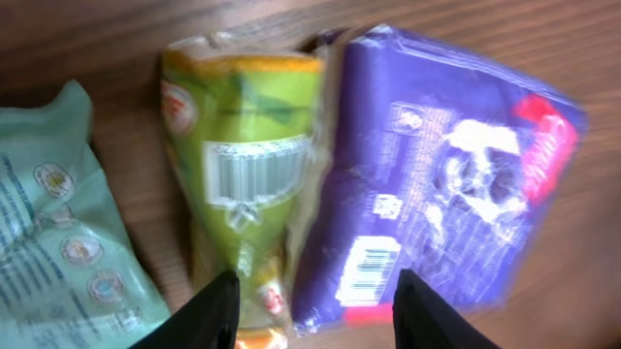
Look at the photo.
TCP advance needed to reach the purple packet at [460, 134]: 1.8 inches.
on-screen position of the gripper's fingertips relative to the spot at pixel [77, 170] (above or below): Below.
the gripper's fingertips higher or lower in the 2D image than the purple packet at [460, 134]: Lower.
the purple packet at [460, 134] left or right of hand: Right.
